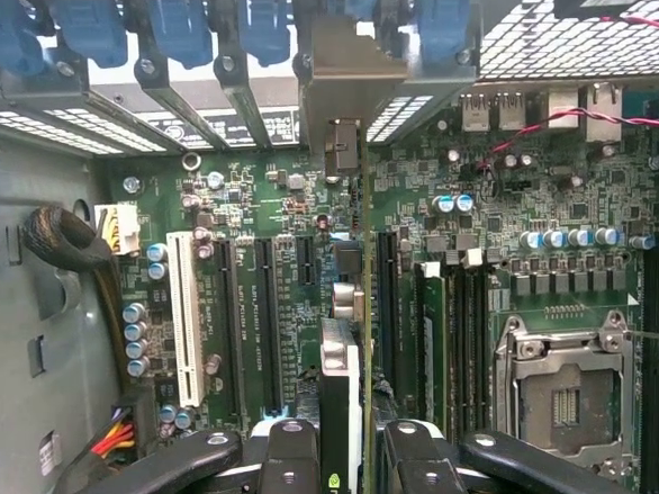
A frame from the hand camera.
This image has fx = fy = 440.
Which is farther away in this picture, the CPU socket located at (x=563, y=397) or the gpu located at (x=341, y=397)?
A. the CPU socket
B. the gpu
A

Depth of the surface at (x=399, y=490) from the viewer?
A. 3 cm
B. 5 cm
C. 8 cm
C

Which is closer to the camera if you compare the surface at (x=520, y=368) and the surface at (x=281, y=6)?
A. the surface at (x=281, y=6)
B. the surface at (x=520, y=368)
A

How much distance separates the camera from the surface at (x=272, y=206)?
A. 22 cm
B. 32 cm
A

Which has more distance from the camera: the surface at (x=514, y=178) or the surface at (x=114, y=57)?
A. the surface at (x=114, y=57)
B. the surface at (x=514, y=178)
B

